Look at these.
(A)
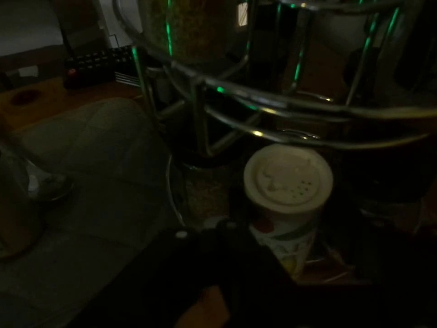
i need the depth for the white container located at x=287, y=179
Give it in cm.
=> about 15 centimeters
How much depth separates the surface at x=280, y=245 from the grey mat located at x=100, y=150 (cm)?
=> about 14 centimeters
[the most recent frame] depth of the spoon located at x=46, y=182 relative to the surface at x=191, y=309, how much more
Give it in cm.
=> about 5 centimeters
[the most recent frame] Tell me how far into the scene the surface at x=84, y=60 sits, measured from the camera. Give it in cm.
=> about 37 centimeters
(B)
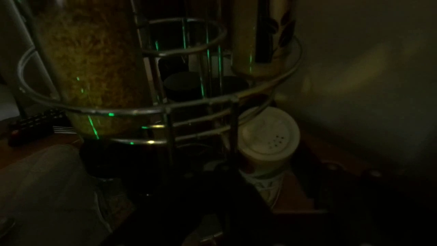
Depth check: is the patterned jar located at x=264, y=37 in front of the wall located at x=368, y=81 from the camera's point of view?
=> yes
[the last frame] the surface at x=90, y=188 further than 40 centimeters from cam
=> no
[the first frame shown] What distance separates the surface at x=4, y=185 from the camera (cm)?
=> about 20 centimeters
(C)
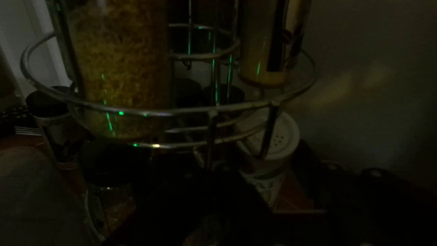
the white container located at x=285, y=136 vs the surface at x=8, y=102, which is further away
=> the surface at x=8, y=102
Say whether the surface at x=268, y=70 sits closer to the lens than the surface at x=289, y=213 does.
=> no
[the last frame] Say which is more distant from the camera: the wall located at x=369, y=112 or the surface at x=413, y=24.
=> the wall located at x=369, y=112
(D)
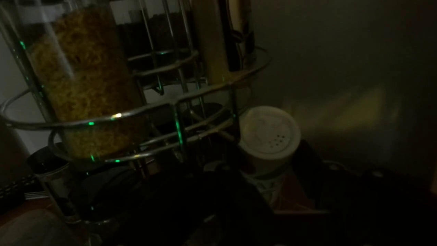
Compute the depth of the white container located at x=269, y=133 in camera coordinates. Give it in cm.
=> about 16 centimeters
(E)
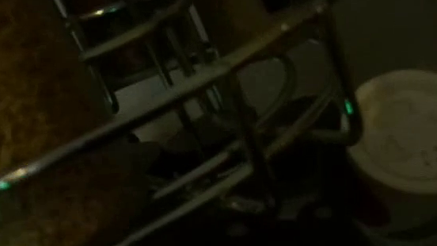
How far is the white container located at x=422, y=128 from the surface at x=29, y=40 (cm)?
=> about 10 centimeters
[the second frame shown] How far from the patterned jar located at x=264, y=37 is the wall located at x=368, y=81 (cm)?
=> about 18 centimeters
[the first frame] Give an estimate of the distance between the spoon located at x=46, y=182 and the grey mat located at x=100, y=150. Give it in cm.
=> about 5 centimeters
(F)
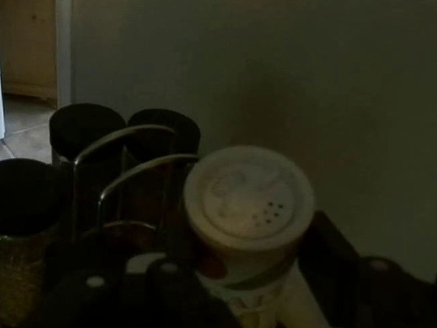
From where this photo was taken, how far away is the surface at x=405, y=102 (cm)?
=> about 34 centimeters
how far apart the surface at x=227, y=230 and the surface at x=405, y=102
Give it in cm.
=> about 23 centimeters
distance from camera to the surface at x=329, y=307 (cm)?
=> about 14 centimeters
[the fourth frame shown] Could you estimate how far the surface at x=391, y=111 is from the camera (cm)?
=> about 26 centimeters
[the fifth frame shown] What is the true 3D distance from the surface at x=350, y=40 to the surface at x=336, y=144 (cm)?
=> about 21 centimeters
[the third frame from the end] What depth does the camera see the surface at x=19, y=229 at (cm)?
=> about 29 centimeters
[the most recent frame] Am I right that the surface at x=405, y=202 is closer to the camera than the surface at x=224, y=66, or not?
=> yes
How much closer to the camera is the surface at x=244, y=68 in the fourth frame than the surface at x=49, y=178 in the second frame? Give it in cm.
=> 9 centimeters
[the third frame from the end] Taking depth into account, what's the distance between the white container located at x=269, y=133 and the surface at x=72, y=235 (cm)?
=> about 24 centimeters
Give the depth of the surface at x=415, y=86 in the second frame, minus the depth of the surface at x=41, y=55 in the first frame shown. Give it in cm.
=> -100 centimeters
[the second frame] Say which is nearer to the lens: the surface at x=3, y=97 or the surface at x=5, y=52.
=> the surface at x=3, y=97
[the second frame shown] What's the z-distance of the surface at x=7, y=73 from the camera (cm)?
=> about 156 centimeters
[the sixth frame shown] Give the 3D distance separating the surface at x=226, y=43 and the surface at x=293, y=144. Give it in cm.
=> about 11 centimeters
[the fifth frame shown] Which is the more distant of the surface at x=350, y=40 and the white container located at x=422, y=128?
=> the surface at x=350, y=40
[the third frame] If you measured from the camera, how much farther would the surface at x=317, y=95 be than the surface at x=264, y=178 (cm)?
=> about 16 centimeters
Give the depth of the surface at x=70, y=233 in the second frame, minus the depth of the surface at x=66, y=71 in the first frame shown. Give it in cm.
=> -13 centimeters
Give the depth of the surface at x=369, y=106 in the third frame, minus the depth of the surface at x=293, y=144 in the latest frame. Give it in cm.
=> -14 centimeters
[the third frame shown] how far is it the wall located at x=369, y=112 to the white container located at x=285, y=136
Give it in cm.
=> about 18 centimeters
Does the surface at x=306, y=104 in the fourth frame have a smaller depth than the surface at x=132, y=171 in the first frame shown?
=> no
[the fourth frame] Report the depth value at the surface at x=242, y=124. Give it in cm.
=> about 17 centimeters
